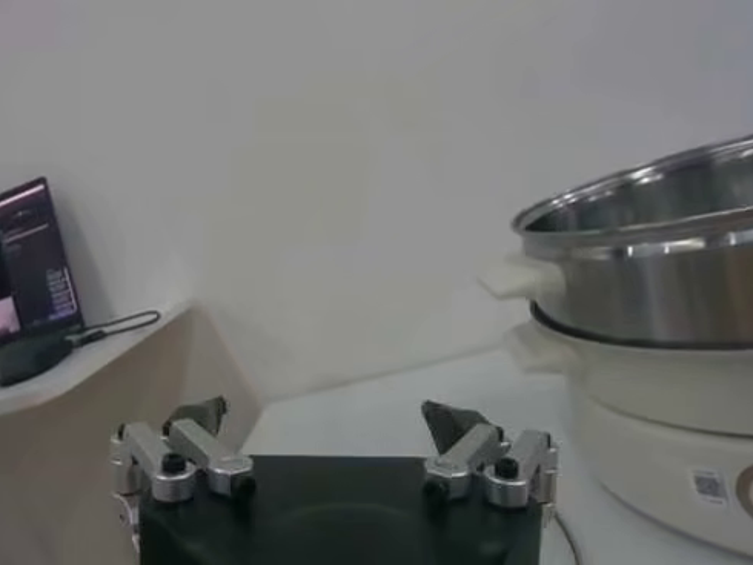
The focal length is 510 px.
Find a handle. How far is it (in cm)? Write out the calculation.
Position in the image: (524, 277)
Edges: (480, 277), (563, 277)
Size in pixels = 563 − 480 = 83 px
Physical size ≈ 6.4 cm
Depth = focal length × physical size ÷ size in pixels = 510 × 6.4 ÷ 83 = 39.3 cm
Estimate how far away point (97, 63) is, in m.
0.789
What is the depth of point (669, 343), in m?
0.298
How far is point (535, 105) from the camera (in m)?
0.655
